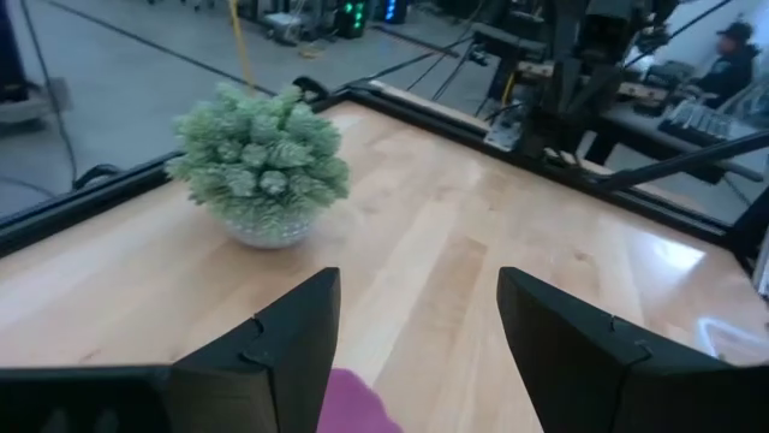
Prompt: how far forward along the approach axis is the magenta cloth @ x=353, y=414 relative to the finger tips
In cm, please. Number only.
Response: 8.5

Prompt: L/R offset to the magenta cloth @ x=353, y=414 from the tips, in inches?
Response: left by 1.2

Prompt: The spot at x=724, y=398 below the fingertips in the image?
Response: yes

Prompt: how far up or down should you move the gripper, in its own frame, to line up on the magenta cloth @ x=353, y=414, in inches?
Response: down by 5.4

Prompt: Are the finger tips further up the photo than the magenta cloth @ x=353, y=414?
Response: yes

